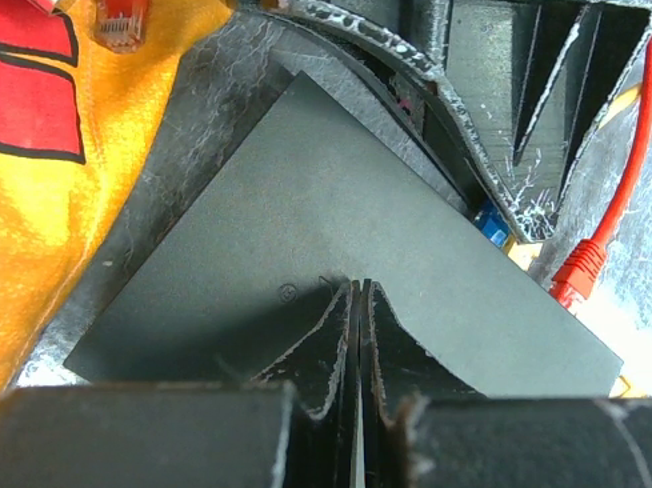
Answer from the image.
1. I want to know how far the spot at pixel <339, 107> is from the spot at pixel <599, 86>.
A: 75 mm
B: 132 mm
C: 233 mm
A: 75 mm
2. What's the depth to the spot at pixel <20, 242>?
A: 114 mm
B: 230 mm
A: 114 mm
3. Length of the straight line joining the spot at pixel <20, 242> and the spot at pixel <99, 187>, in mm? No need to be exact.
21 mm
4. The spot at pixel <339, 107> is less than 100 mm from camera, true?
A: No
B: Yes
A: No
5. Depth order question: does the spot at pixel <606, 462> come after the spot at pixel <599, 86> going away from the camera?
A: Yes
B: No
B: No
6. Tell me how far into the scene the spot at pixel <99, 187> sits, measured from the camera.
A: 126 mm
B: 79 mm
A: 126 mm
